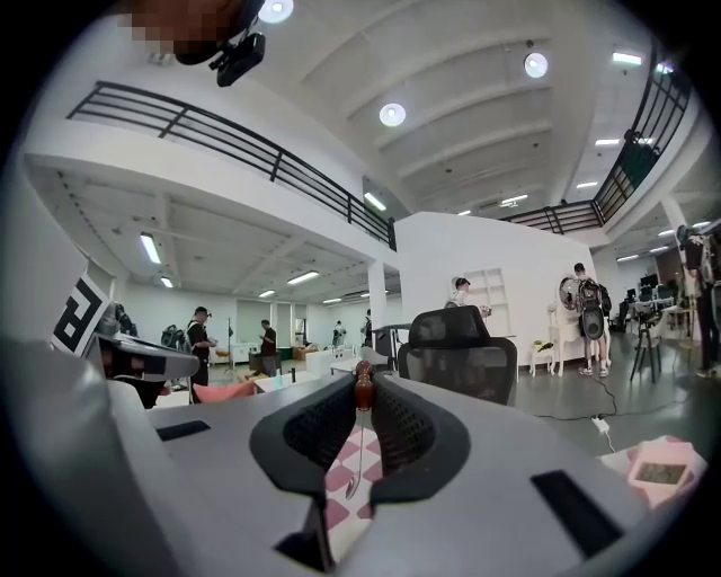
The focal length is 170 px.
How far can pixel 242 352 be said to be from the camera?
5.21 metres

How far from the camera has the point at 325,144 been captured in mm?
3015

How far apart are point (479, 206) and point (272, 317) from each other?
33.279 ft

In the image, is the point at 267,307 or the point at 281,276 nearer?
the point at 281,276

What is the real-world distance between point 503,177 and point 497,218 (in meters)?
2.10

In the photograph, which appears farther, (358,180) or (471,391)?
(358,180)

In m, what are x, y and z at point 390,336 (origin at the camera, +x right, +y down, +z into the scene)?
(0.370, 0.675, 2.442)

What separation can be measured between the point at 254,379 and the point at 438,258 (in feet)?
14.15

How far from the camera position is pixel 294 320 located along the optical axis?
22.366ft

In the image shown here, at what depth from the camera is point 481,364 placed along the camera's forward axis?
55.5 centimetres

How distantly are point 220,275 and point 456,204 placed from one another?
9266 millimetres

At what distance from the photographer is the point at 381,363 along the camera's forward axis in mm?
2261

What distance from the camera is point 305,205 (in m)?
2.10

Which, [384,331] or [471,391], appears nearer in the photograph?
[471,391]

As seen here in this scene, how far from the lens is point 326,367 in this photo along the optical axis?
4.88 metres

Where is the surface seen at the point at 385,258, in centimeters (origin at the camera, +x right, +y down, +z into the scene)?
(44.4, -68.6, 360.3)

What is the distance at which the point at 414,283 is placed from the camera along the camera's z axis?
3.71 metres

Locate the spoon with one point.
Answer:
[364, 388]
